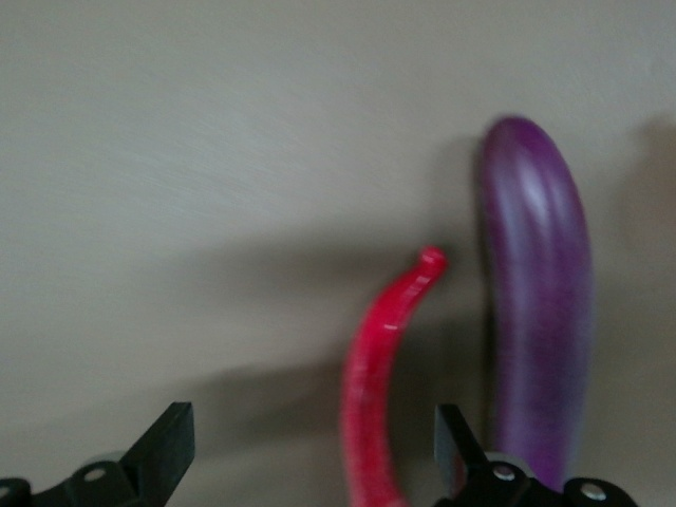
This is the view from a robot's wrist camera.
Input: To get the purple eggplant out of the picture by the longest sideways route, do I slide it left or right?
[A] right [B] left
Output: B
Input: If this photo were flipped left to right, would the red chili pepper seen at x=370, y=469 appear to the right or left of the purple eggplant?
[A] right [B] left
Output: A
